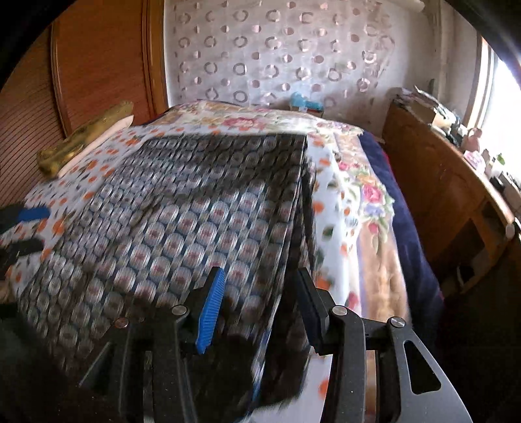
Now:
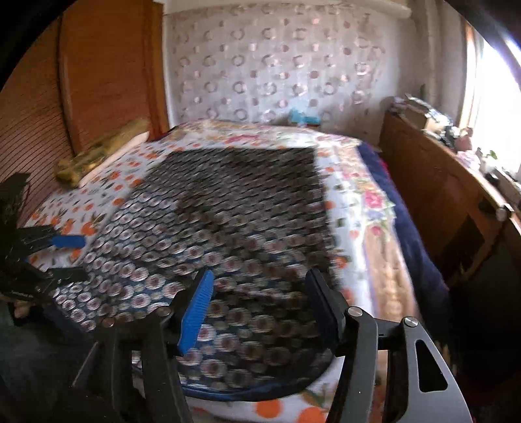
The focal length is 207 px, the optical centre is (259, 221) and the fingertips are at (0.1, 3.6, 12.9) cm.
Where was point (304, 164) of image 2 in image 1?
[295, 154]
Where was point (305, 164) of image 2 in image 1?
[296, 154]
